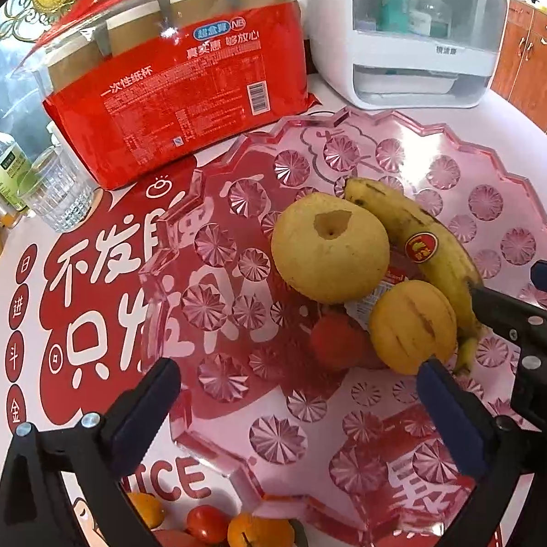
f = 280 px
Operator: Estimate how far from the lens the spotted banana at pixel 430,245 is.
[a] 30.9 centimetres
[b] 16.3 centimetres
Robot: [b] 16.3 centimetres
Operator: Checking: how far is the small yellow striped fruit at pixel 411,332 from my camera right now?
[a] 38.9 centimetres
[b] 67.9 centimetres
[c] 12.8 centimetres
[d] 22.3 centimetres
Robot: [c] 12.8 centimetres
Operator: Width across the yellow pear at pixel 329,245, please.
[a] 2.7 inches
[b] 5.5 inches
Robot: [a] 2.7 inches
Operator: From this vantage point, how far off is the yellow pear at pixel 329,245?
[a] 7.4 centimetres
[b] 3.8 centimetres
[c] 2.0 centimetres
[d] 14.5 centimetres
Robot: [d] 14.5 centimetres
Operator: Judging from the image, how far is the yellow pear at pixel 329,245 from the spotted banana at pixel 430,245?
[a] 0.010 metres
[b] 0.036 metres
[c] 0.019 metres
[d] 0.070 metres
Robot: [d] 0.070 metres
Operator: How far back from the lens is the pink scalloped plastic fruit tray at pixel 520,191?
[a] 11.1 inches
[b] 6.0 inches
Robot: [b] 6.0 inches
